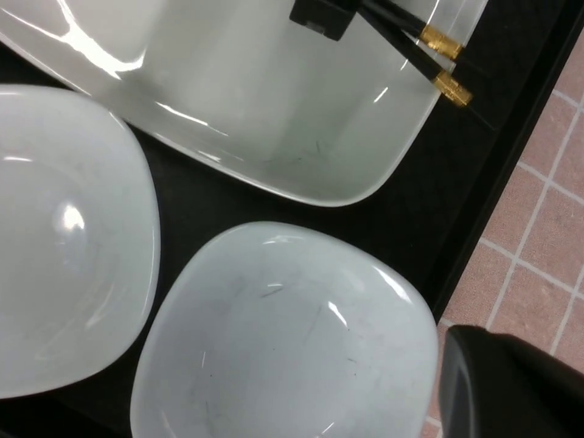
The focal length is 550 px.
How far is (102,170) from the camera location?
0.25 m

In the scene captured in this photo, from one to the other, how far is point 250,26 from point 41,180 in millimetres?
125

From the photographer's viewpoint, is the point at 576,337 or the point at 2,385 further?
the point at 576,337

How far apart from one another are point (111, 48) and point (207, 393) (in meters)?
0.17

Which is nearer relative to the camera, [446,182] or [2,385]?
[2,385]

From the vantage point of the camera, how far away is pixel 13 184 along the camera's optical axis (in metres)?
0.25

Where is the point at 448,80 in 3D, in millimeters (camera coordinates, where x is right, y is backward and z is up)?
(73, -262, 65)

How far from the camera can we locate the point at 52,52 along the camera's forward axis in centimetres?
25.3

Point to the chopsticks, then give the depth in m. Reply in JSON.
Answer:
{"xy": [439, 42], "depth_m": 0.262}

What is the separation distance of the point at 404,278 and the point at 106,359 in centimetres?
13.8

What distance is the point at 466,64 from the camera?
0.28 meters

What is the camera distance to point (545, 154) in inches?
12.09

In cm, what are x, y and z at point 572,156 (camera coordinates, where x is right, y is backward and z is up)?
(15.6, -31.0, 3.5)

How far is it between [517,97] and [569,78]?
0.114 ft

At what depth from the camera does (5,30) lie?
0.807 ft

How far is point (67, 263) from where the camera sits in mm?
249

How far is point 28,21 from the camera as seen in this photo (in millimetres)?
254
